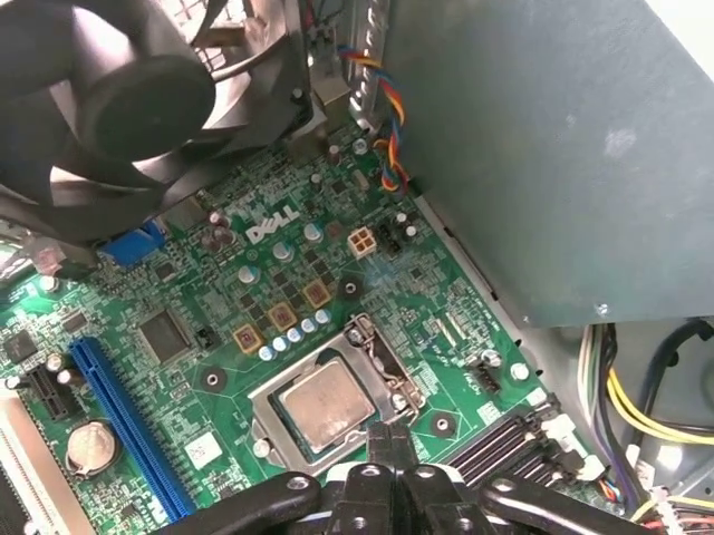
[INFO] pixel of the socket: (x=336, y=402)
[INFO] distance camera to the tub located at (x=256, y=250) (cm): not in this picture
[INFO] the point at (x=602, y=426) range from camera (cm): 20
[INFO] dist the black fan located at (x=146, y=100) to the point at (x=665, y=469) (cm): 26
